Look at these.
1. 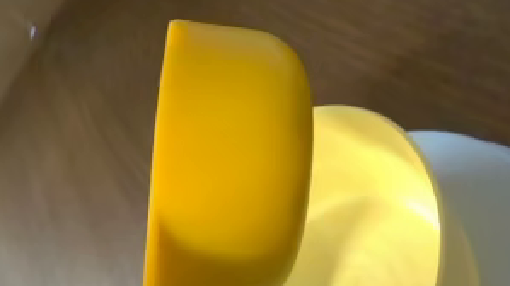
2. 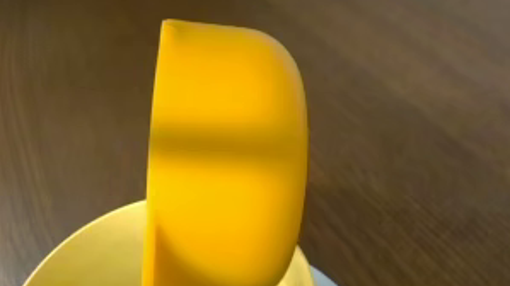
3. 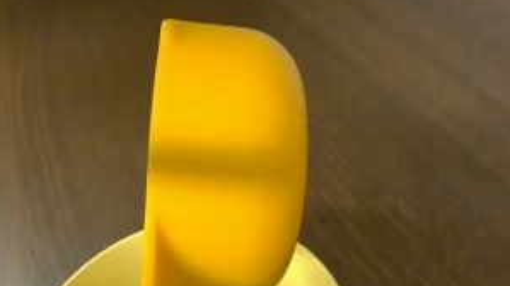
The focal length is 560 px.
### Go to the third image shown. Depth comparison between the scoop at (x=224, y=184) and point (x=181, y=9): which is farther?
point (x=181, y=9)

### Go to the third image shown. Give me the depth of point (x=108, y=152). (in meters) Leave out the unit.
0.424

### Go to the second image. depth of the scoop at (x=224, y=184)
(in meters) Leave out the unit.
0.098

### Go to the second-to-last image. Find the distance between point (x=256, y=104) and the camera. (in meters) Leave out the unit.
0.104

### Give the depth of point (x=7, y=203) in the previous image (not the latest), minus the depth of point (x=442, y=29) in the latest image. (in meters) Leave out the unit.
-0.077

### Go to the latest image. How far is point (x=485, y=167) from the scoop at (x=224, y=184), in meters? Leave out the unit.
0.279

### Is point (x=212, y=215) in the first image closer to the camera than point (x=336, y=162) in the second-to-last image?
yep

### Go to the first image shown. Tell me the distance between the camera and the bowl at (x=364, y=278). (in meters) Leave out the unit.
0.215

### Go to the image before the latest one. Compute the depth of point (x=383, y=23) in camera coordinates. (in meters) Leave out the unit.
0.456

